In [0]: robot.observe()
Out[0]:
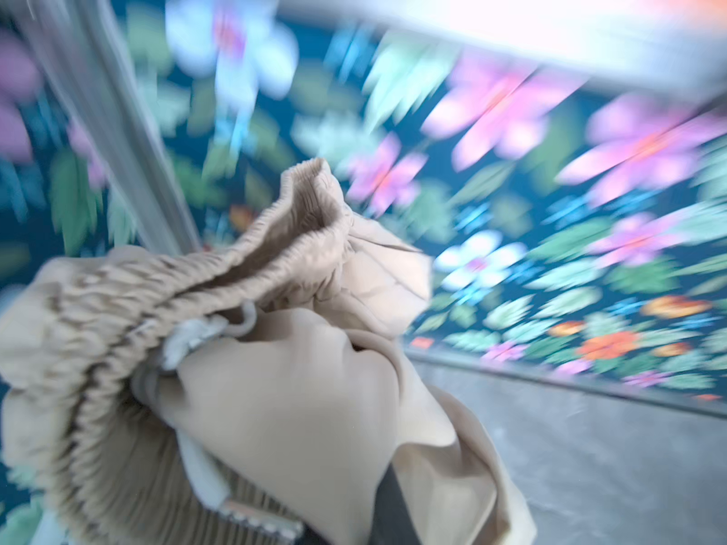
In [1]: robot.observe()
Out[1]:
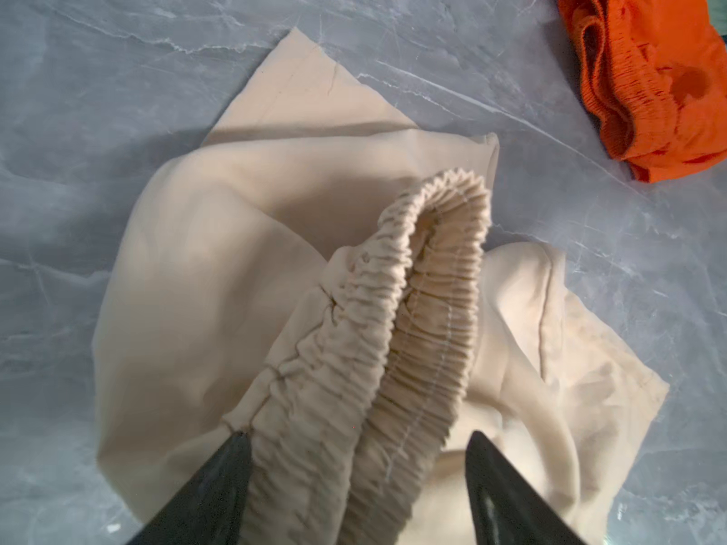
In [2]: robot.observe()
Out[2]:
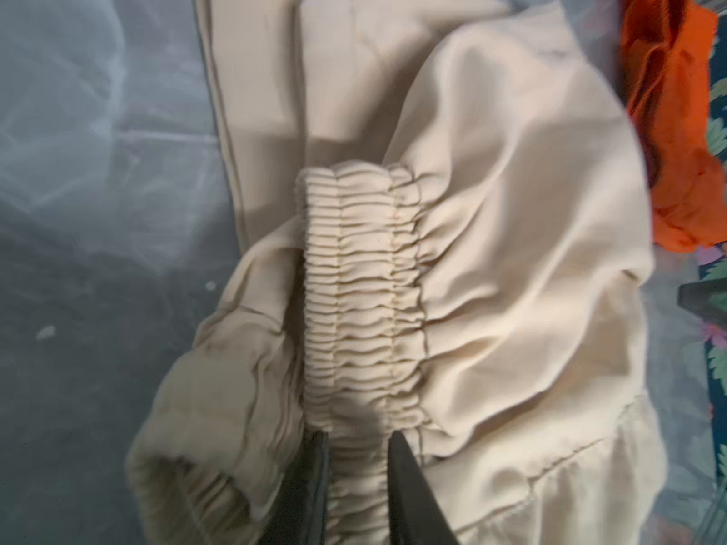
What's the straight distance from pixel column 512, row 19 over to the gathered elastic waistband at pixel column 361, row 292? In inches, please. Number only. 7.0
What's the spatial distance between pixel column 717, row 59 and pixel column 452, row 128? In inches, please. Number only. 29.1
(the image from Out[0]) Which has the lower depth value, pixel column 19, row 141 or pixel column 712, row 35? pixel column 712, row 35
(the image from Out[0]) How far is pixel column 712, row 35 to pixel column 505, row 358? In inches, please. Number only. 16.8
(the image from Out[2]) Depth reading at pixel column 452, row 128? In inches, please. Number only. 4.7
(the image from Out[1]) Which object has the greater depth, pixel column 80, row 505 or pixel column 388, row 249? pixel column 80, row 505
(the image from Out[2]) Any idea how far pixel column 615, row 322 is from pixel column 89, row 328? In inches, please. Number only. 8.1
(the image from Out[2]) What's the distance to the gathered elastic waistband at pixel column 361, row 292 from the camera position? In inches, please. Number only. 3.5
